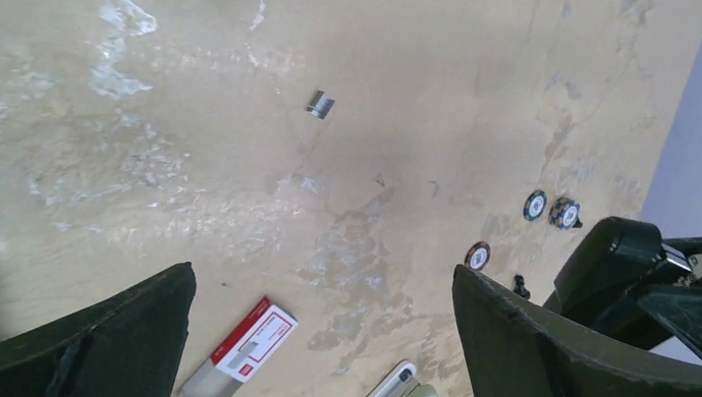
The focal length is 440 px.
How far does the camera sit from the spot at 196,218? The depth is 31.4 centimetres.
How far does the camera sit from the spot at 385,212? The depth is 41.1 centimetres.
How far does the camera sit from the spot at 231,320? The depth is 35.9 centimetres.
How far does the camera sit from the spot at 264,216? The depth is 34.4 centimetres.
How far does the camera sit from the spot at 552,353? The depth is 8.0 centimetres.
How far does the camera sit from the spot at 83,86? The depth is 25.2 centimetres.
